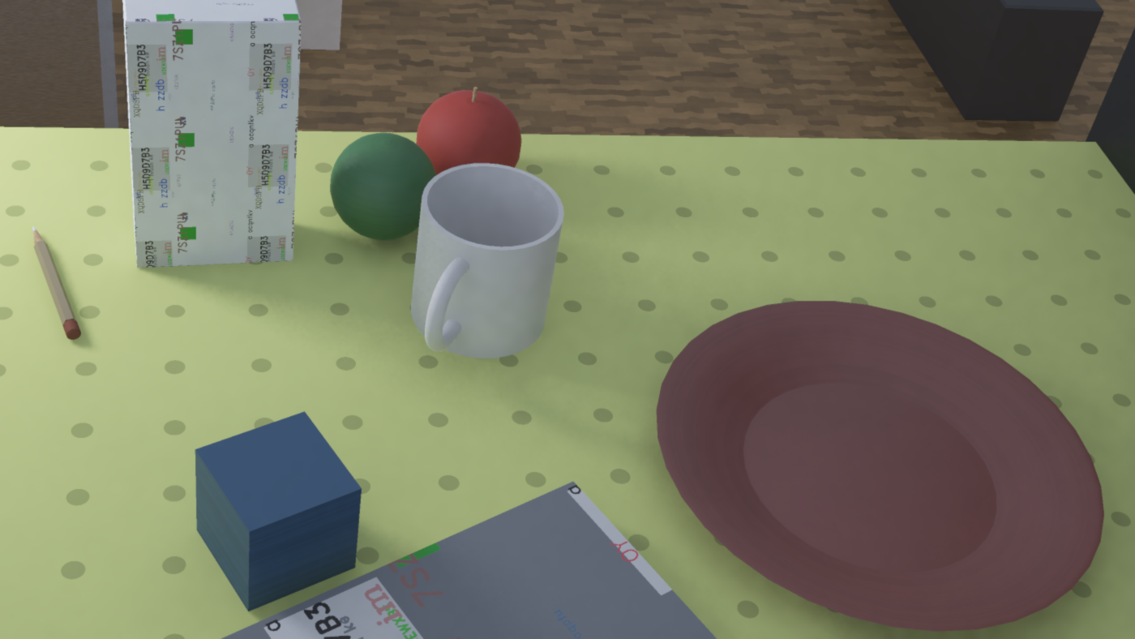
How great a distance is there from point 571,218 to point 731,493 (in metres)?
0.259

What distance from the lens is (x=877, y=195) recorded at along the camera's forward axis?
3.615ft

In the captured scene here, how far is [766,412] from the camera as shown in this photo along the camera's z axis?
90.8cm

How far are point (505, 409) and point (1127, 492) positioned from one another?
36.5 cm

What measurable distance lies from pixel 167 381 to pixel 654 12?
7.498 ft

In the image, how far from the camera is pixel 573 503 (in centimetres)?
81.3

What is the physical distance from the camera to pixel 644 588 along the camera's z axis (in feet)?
2.548

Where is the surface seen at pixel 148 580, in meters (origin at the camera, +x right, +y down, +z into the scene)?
(-0.204, 0.127, 0.759)

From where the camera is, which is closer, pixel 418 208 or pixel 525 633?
pixel 525 633

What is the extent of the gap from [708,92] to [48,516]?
2.177 m

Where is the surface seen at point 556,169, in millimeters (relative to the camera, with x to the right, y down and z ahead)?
(-8, -103, 1069)

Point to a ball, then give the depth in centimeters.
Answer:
(381, 185), 93.8 centimeters

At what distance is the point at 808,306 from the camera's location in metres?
0.958

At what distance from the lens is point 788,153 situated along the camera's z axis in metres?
1.126

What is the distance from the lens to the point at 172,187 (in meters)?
0.898

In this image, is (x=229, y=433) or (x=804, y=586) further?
(x=229, y=433)

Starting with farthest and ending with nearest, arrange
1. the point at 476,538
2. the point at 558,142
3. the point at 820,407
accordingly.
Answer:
the point at 558,142 > the point at 820,407 > the point at 476,538

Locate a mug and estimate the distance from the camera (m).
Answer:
(483, 277), 0.874 m

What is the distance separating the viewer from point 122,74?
8.560 ft
